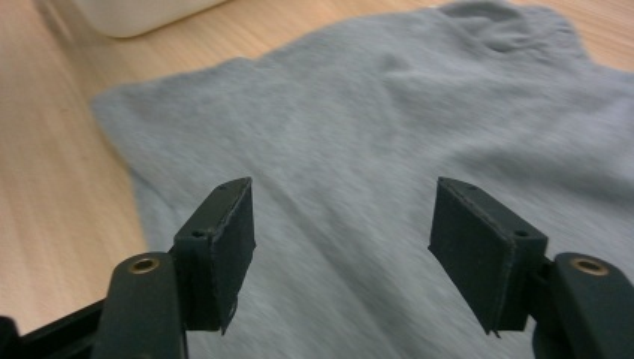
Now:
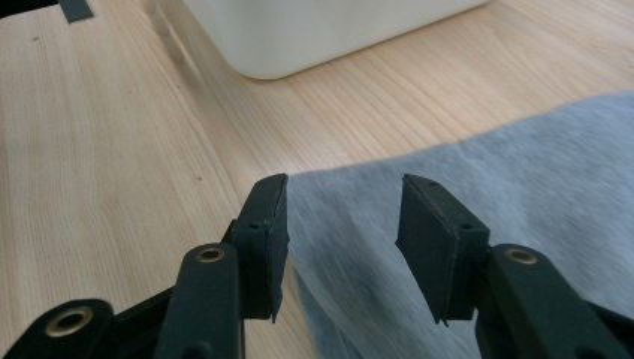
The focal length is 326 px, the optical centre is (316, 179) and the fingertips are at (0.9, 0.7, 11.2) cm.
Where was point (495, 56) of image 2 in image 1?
[316, 2]
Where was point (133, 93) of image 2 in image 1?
[14, 56]
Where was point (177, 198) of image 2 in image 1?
[46, 125]
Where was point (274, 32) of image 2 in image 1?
out of view
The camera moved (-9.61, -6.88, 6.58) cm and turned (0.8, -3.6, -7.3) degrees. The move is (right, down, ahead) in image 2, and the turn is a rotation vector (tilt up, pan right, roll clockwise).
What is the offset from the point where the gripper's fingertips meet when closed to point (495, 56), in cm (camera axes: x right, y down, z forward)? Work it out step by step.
Same point in image 1: (316, 2)
Lens distortion: small
With the camera's turn undone = (316, 2) rotated by (-0.8, 3.6, 7.3) degrees = (359, 10)
Disparity in x = 359 − 495 = -136 px
Pixels from centre = 359 − 316 = 43 px
Depth = (focal length × move right − pixels from centre × move ahead) ÷ disparity = (326 × (-9.61) − 43 × 6.58) ÷ (-136) = (-3132.86 − 282.94) ÷ (-136) = -3415.8 ÷ (-136) = 25.1 cm
Right of the camera ≈ 14.0 cm
Down from the camera ≈ -9.6 cm
Offset = (right, down, depth) − fingertips = (14.0, -9.6, 25.1) − (0.9, 0.7, 11.2) = (13.1, -10.3, 13.9) cm
Between the fingers? no
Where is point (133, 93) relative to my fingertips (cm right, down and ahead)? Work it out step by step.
Same point in image 1: (14, 56)
Lens distortion: small
With the camera's turn undone = (14, 56) rotated by (-0.8, 3.6, 7.3) degrees = (68, 33)
Disparity in x = 68 − 133 = -65 px
Pixels from centre = 68 − 316 = -248 px
Depth = (focal length × move right − pixels from centre × move ahead) ÷ disparity = (326 × (-9.61) − (-248) × 6.58) ÷ (-65) = (-3132.86 − (-1631.84)) ÷ (-65) = -1501.02 ÷ (-65) = 23.1 cm
Right of the camera = (x − centre x) × depth ÷ focal length = (133 − 316) × 23.1 ÷ 326 = -13.0 cm
Down from the camera = (y − centre y) × depth ÷ focal length = (93 − 179) × 23.1 ÷ 326 = -6.1 cm
Offset = (right, down, depth) − fingertips = (-13.0, -6.1, 23.1) − (0.9, 0.7, 11.2) = (-13.9, -6.8, 11.9) cm
Between the fingers? no
